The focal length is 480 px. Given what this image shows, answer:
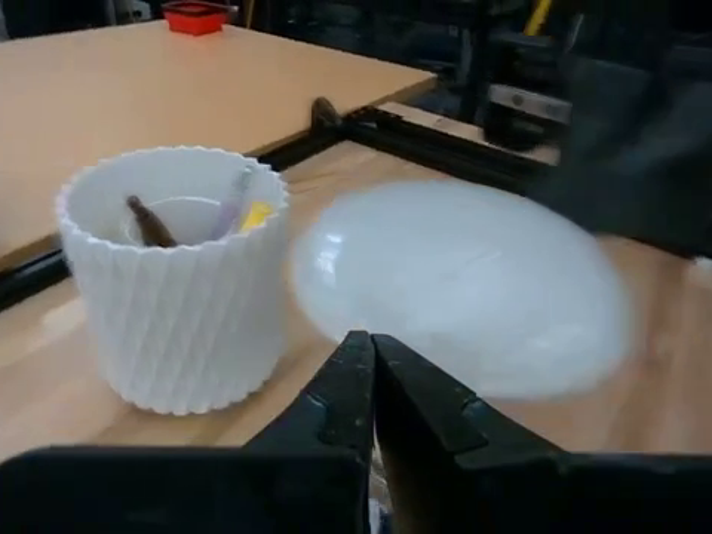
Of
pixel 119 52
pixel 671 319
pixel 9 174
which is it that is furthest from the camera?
pixel 119 52

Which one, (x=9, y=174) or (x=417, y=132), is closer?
(x=9, y=174)

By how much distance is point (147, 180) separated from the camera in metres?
0.288

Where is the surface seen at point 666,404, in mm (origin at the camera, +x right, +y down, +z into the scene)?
(203, 90, 329)

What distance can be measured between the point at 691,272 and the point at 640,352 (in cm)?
14.5

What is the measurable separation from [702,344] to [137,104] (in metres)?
0.773

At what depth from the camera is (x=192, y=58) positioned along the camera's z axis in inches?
39.30

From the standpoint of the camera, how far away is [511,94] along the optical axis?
0.255 m

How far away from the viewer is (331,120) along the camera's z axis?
0.640 m

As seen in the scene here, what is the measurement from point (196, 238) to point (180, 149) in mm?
58

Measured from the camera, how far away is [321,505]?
35 millimetres

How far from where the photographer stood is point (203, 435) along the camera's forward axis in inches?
10.89

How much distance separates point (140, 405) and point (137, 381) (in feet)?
0.073

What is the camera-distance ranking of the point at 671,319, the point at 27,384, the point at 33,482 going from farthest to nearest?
the point at 671,319, the point at 27,384, the point at 33,482

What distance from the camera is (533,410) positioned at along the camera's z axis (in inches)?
12.37

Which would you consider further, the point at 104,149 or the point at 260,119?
the point at 260,119

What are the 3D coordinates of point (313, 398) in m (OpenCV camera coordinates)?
(-0.006, 0.020, 0.072)

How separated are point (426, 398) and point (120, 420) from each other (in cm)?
26.5

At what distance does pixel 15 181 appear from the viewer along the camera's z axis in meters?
0.504

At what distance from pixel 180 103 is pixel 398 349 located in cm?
77.7

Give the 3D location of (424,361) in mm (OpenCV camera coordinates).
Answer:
(12, 17, 89)

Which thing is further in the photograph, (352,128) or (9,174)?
(352,128)

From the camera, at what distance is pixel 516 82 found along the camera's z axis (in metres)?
0.254
